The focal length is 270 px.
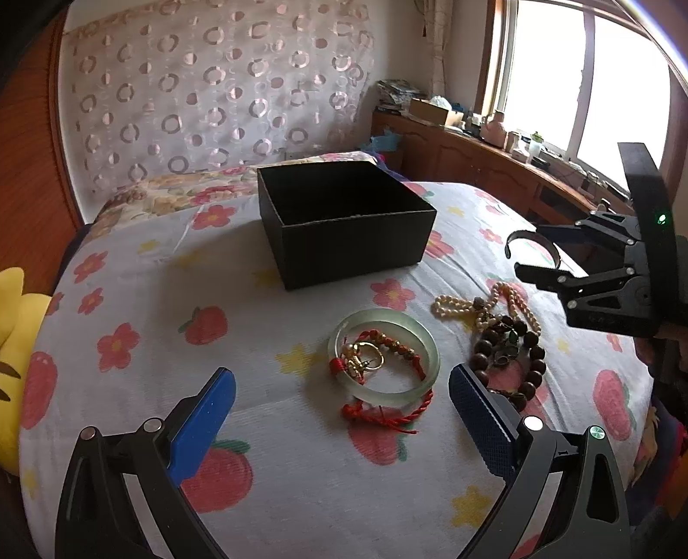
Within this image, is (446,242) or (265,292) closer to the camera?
(265,292)

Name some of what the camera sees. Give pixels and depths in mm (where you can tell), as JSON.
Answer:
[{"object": "patterned wallpaper", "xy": [214, 85], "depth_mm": 1310}, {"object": "yellow plush toy", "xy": [10, 345]}, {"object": "cluttered wooden cabinet", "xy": [495, 163], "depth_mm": 1192}, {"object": "open black box", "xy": [344, 220], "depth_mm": 176}, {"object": "brown bead bracelet", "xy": [508, 354]}, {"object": "red cord bracelet", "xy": [395, 420]}]

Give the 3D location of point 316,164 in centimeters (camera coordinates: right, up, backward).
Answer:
(-2.9, 12.3, -26.6)

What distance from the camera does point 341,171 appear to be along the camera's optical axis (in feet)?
0.924

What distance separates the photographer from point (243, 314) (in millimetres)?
180

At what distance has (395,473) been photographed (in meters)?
0.109

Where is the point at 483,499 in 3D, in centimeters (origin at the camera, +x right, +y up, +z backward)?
(7.7, -11.9, -9.3)

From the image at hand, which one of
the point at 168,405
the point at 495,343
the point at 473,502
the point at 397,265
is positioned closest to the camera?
the point at 473,502

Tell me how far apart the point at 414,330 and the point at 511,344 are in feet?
0.259

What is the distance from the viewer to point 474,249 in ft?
0.907

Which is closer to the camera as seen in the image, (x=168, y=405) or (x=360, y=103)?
(x=168, y=405)

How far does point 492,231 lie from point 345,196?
205mm

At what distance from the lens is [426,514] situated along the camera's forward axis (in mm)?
90

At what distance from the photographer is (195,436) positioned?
2.61 inches

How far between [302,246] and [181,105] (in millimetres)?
1955

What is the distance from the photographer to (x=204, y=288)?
196 mm

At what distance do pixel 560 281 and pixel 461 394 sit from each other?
135 mm

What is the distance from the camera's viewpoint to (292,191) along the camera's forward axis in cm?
26.7
